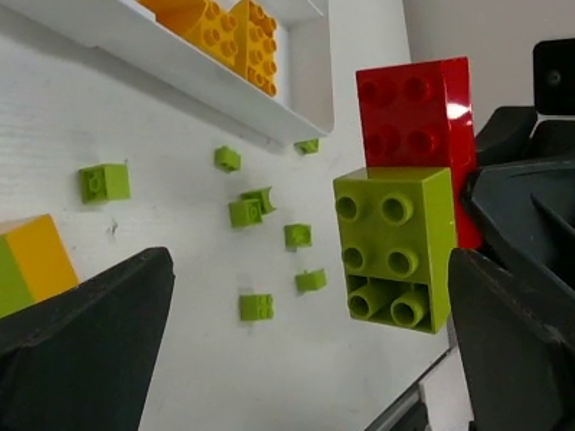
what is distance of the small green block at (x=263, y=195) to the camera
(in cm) 35.2 cm.
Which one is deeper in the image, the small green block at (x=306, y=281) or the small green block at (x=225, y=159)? The small green block at (x=306, y=281).
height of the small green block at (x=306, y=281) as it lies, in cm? 1.5 cm.
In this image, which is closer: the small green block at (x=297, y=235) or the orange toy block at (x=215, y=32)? The orange toy block.
